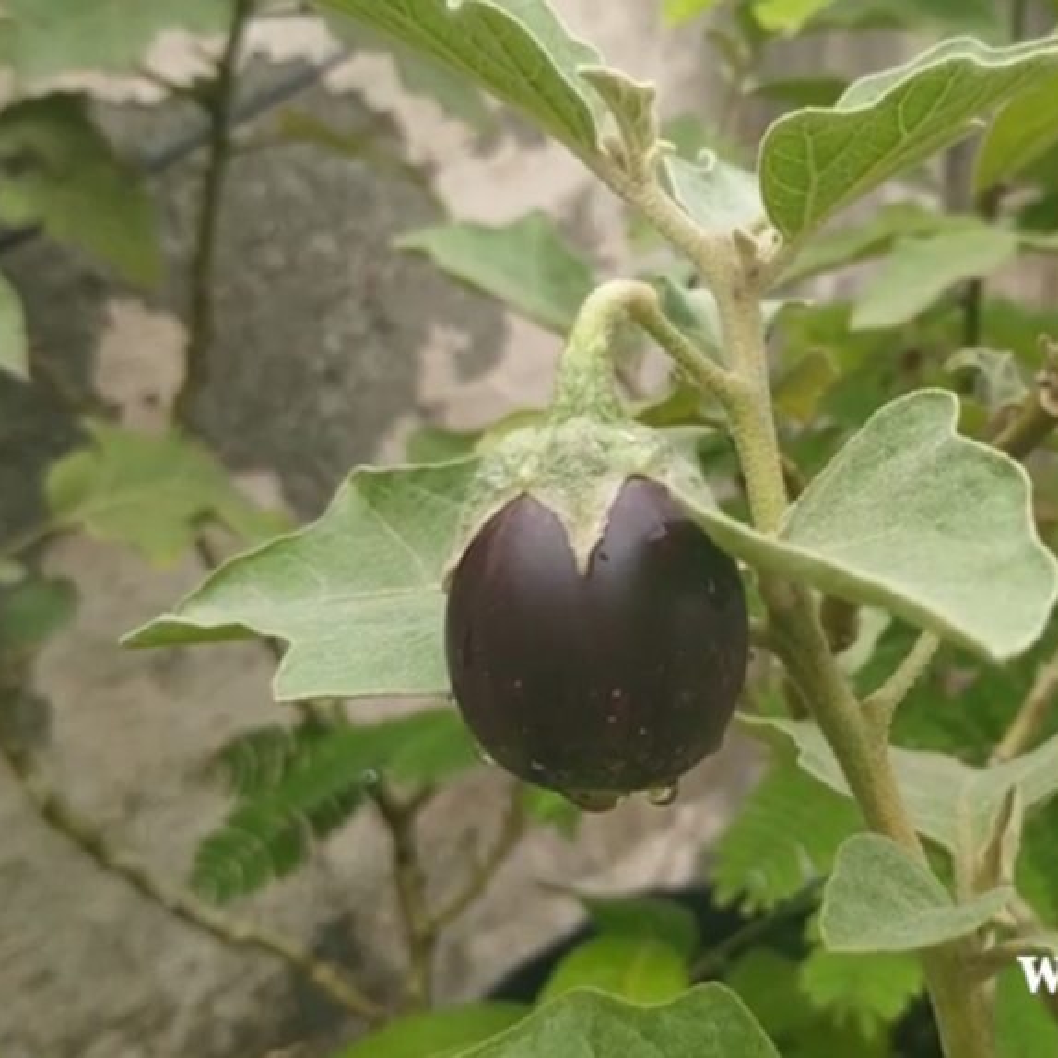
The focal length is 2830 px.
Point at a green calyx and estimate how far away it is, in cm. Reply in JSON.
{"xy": [581, 441], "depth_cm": 48.2}
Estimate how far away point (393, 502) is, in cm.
54.5
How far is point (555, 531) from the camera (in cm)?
47.4
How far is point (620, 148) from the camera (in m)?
0.527
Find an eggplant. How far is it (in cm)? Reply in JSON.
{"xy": [596, 647], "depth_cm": 47.3}
